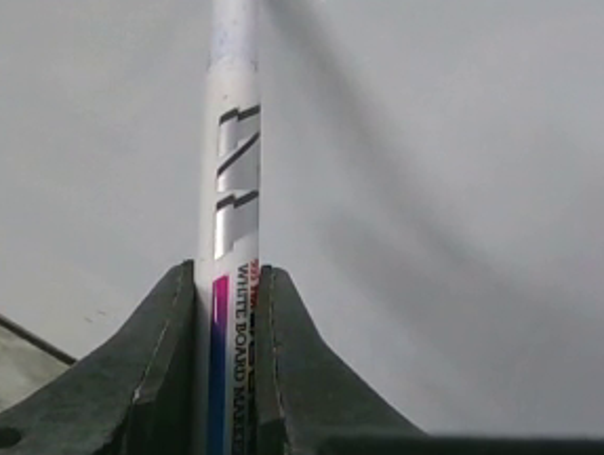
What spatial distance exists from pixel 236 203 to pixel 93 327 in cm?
17.1

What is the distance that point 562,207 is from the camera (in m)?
0.172

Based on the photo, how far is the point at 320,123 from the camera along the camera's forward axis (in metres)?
0.180

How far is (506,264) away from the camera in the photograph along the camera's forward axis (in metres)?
0.190

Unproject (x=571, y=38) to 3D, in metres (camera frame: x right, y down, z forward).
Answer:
(0.047, -0.033, 0.144)

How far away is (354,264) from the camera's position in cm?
21.0

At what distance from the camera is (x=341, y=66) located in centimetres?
16.7

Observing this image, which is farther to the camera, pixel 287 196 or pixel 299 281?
pixel 299 281

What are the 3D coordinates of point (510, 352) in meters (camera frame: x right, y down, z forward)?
(0.052, 0.031, 0.212)

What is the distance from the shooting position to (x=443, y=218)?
7.36 inches

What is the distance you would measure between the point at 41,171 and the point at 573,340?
149 mm

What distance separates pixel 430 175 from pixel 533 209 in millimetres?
22

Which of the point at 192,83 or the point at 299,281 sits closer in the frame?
the point at 192,83

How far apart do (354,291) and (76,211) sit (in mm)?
85

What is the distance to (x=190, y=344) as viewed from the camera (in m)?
0.121

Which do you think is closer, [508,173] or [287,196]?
[508,173]

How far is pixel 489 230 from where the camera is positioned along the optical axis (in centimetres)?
18.4

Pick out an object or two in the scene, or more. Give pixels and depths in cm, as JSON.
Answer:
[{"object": "white marker", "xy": [230, 106], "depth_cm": 13.4}]
